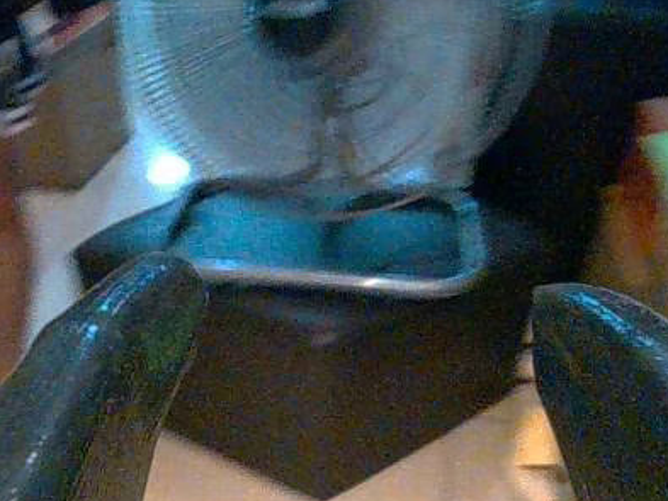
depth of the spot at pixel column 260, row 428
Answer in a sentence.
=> In this image, the depth of the spot at pixel column 260, row 428 is roughly 85.6 centimetres.
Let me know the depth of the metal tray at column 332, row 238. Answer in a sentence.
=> Seen from the camera, the metal tray at column 332, row 238 lies at a depth of 83.5 centimetres.
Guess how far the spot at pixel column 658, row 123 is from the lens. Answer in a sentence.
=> The estimated depth of the spot at pixel column 658, row 123 from the camera is 84.8 centimetres.
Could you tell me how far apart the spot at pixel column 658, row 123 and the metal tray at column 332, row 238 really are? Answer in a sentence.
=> The direct distance between the spot at pixel column 658, row 123 and the metal tray at column 332, row 238 works out to 42.1 centimetres.
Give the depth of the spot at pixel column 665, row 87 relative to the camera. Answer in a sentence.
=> The spot at pixel column 665, row 87 sits 88.6 centimetres from the camera.
